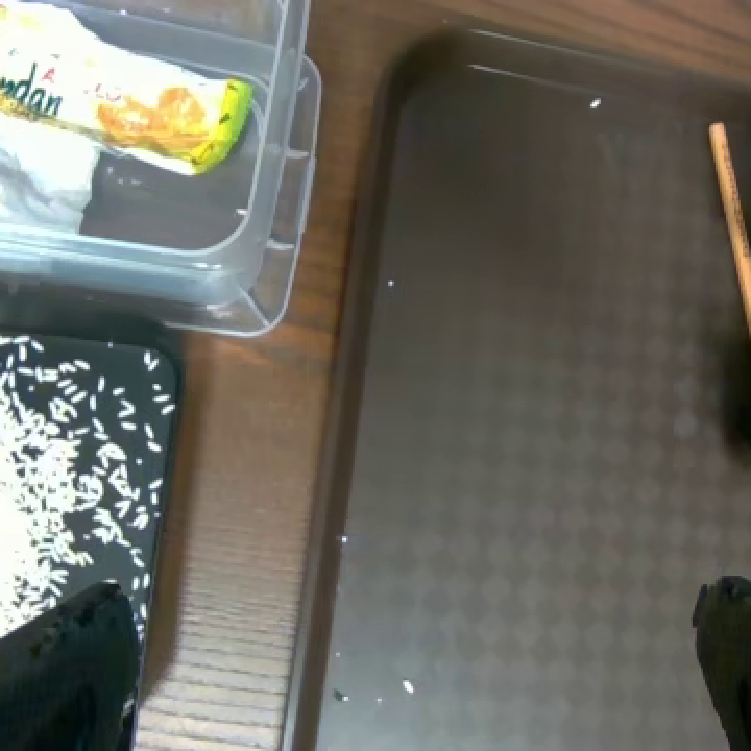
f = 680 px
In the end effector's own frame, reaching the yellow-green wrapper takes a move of 17 centimeters to the left, 7 centimeters up and 25 centimeters forward.
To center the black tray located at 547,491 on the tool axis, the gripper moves 6 centimeters to the right and 12 centimeters down.
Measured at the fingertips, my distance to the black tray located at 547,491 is 24 centimeters.
